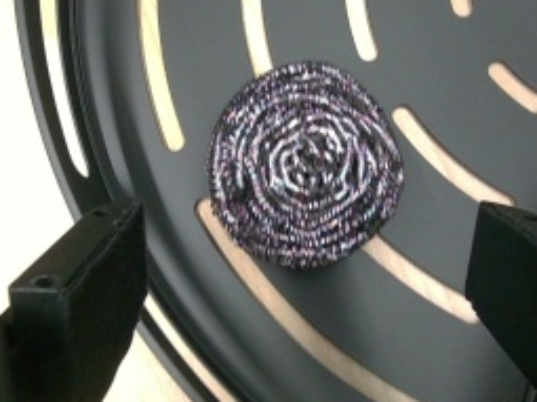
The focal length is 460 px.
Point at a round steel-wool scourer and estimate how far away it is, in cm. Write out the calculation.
Pixel: (306, 163)
Edges: (251, 83), (352, 251)
Apparent size = √((352 − 251)² + (251 − 83)²) = 196 px
True size ≈ 5.9 cm
Depth = focal length × true size / apparent size = 460 × 5.9 / 196 = 13.8 cm
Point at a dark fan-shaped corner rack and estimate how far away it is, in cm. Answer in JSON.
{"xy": [493, 26], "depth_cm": 17.6}
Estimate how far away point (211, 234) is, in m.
0.17
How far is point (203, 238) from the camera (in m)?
0.17
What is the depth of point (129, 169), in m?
0.17
